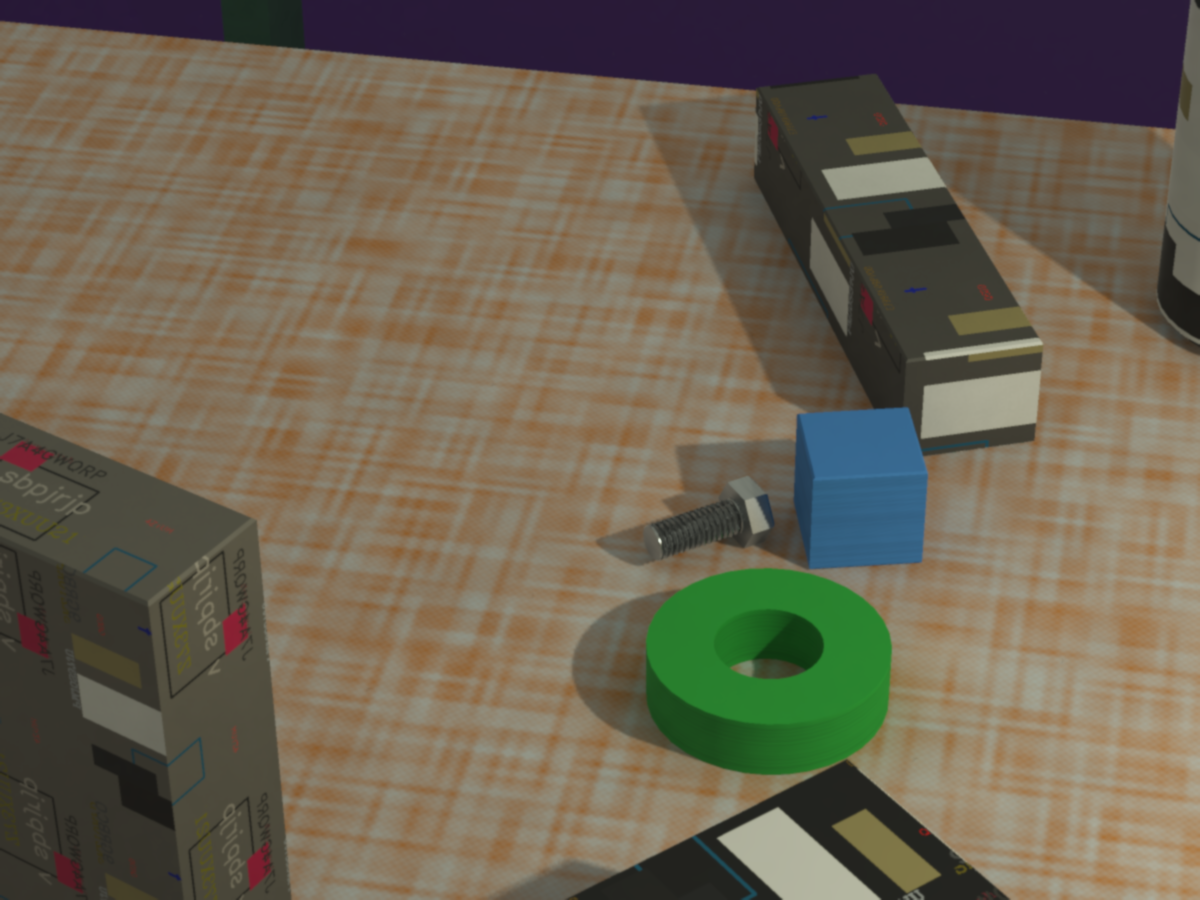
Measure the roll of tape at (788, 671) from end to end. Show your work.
True span ≈ 7.0 cm
Edges: (646, 671), (890, 671)
Span in the image = 890 - 646 = 244 px
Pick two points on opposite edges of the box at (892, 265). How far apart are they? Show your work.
True span ≈ 5.9 cm
Edges: (822, 309), (966, 220)
Span in the image = sqrt((966 - 822)^2 + (309 - 220)^2) = 169 px
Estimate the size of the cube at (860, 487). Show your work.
True span ≈ 4.8 cm
Edges: (856, 410), (865, 565)
Span in the image = sqrt((865 - 856)^2 + (565 - 410)^2) = 155 px
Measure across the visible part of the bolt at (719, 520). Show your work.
True span ≈ 4.1 cm
Edges: (645, 545), (769, 504)
Span in the image = sqrt((769 - 645)^2 + (545 - 504)^2) = 131 px
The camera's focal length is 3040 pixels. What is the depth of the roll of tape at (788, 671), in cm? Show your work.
Distance from the camera = focal length * true span / span in the image = 3040 * 7.0 / 244 = 87.2 cm
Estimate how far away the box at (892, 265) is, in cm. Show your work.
Distance from the camera = focal length * true span / span in the image = 3040 * 5.9 / 169 = 106.1 cm
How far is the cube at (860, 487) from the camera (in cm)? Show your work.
Distance from the camera = focal length * true span / span in the image = 3040 * 4.8 / 155 = 94.1 cm
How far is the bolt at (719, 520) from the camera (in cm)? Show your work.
Distance from the camera = focal length * true span / span in the image = 3040 * 4.1 / 131 = 95.1 cm
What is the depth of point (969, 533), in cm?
95.5
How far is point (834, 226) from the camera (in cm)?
103.0
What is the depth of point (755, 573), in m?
0.91
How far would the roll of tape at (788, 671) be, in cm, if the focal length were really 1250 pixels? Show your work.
Distance from the camera = focal length * true span / span in the image = 1250 * 7.0 / 244 = 35.9 cm
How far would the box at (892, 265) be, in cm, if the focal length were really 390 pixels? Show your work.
Distance from the camera = focal length * true span / span in the image = 390 * 5.9 / 169 = 13.6 cm
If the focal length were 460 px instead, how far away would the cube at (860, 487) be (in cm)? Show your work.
Distance from the camera = focal length * true span / span in the image = 460 * 4.8 / 155 = 14.2 cm
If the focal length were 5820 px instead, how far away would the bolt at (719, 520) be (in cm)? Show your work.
Distance from the camera = focal length * true span / span in the image = 5820 * 4.1 / 131 = 182.2 cm
